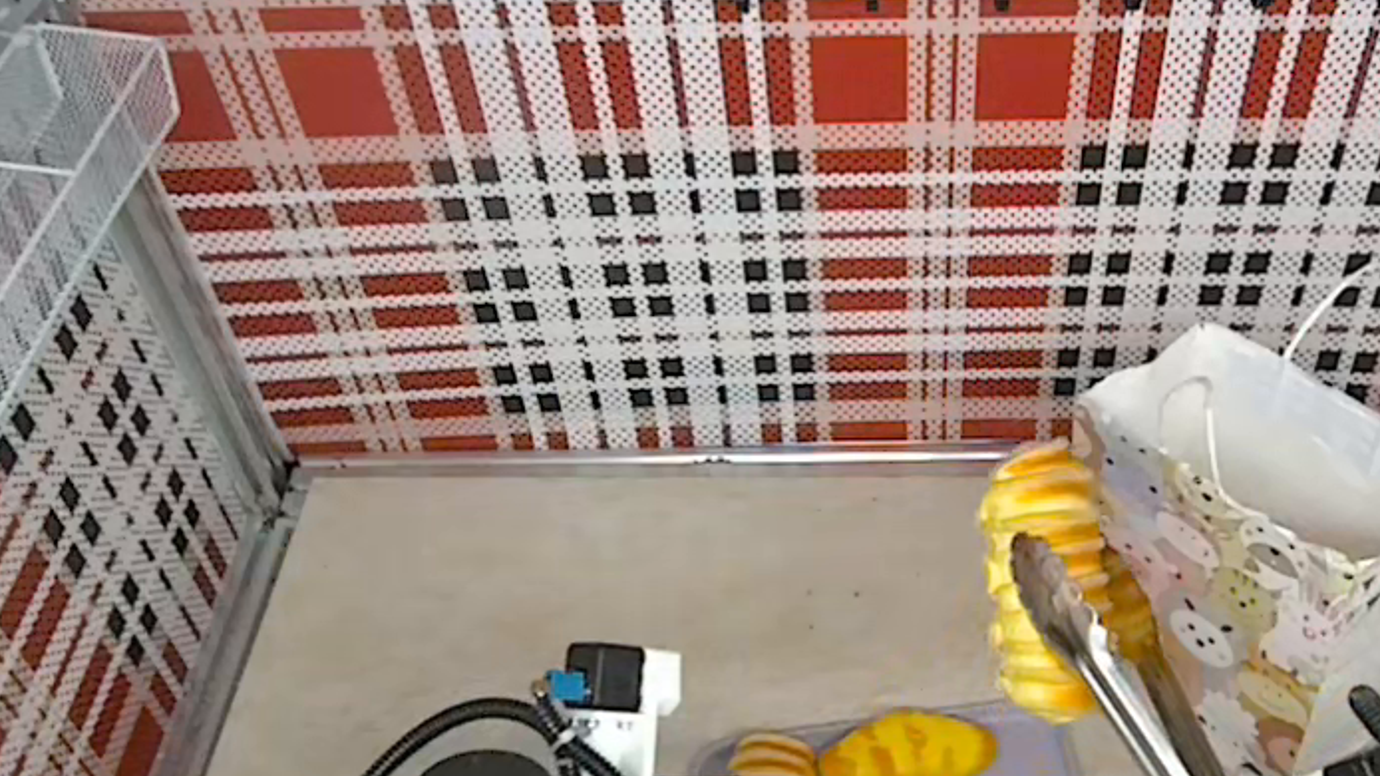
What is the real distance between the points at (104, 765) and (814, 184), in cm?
65.9
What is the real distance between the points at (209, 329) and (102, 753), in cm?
33.4
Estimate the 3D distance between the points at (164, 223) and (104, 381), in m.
0.12
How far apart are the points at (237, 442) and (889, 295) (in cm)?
55.1
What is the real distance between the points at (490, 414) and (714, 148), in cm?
34.2
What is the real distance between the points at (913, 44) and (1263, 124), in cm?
26.0
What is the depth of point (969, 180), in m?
1.08
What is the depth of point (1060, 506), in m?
0.74
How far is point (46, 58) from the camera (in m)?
0.90
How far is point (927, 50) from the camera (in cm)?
99.2
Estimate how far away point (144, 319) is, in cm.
109.6
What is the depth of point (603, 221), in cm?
110.3
